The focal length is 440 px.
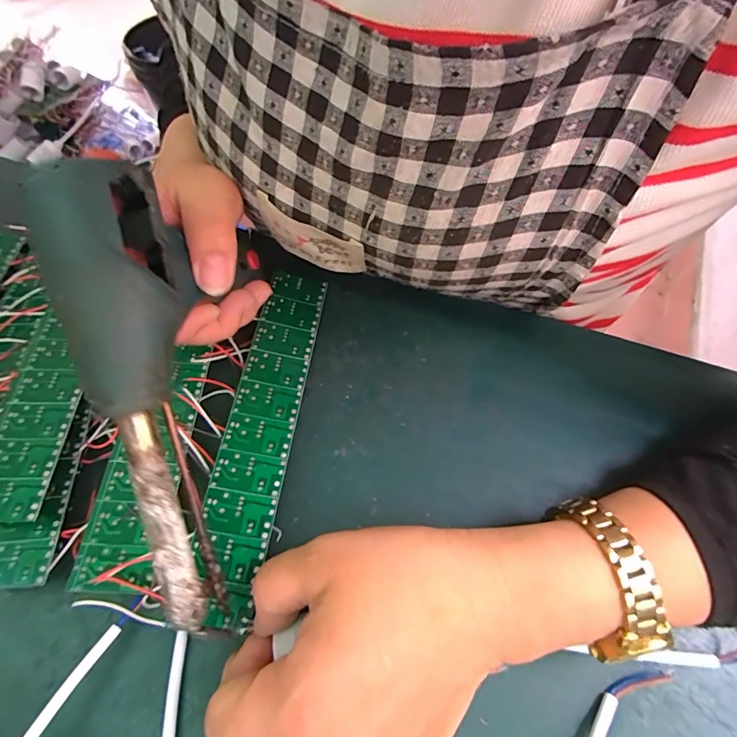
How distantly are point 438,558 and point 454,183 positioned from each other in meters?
0.14

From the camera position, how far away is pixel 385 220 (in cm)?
18.3

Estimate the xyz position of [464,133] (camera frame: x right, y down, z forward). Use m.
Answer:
(0.032, -0.080, 0.149)

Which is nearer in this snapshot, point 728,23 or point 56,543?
point 728,23

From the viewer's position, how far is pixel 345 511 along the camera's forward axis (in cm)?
22.7

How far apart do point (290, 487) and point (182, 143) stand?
200 millimetres

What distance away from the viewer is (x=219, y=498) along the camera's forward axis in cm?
21.5

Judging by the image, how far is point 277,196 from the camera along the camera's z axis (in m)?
0.21

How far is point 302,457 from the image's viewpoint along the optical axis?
0.24 m

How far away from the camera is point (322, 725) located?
132 mm

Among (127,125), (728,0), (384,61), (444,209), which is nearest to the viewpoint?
(728,0)

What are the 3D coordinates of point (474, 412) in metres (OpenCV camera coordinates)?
(0.061, 0.025, 0.250)

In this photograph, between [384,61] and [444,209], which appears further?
[444,209]

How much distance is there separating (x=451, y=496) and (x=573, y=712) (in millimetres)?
99

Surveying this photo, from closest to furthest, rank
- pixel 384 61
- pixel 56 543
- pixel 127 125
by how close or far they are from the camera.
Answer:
1. pixel 384 61
2. pixel 56 543
3. pixel 127 125

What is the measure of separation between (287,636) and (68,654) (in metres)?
0.11

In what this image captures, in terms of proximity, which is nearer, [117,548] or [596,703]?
[596,703]

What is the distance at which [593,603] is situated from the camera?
151 mm

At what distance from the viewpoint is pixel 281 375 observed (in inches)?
9.91

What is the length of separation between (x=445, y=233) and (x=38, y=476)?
0.734 ft

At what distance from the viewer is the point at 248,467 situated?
0.22 meters

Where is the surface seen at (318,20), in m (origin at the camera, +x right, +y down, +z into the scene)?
(-0.018, -0.124, 0.156)

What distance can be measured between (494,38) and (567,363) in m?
0.20
